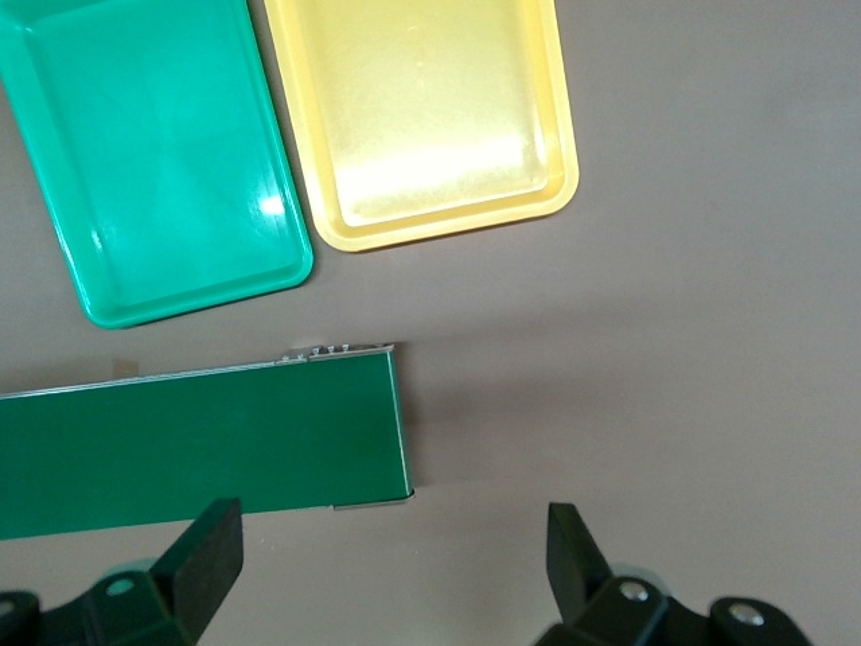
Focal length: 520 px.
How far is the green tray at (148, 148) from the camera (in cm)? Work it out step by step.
True size ≈ 24.9 cm
Edges: (35, 173), (273, 110)
Apparent size = √((273 − 35)² + (173 − 110)²) = 246 px
Depth = focal length × true size ÷ apparent size = 520 × 24.9 ÷ 246 = 52.6 cm
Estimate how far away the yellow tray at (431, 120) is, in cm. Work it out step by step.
True size ≈ 26.9 cm
Edges: (292, 129), (565, 80)
Apparent size = √((565 − 292)² + (129 − 80)²) = 277 px
Depth = focal length × true size ÷ apparent size = 520 × 26.9 ÷ 277 = 50.5 cm
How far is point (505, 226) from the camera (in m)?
0.540
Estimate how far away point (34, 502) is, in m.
0.527
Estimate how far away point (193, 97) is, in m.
0.527
